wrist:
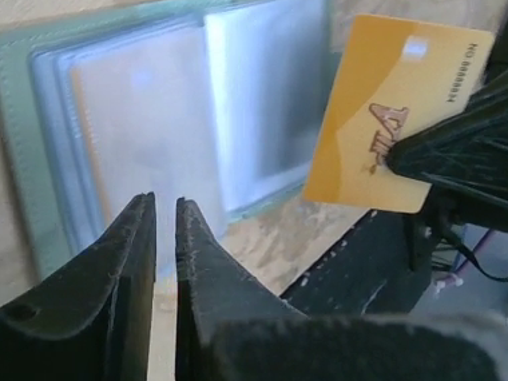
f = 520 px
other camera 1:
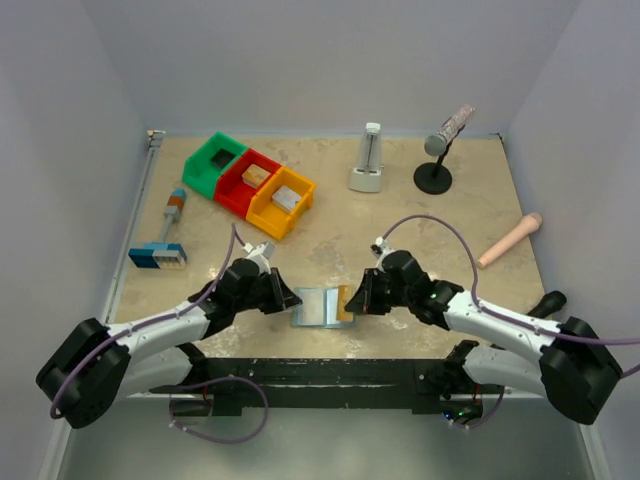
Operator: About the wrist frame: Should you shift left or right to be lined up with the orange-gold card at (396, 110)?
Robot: The orange-gold card at (396, 110)? right.
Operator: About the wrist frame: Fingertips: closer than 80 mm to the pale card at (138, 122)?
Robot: Yep.
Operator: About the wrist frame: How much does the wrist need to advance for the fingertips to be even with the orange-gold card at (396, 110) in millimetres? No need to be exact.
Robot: Around 62 mm to go.
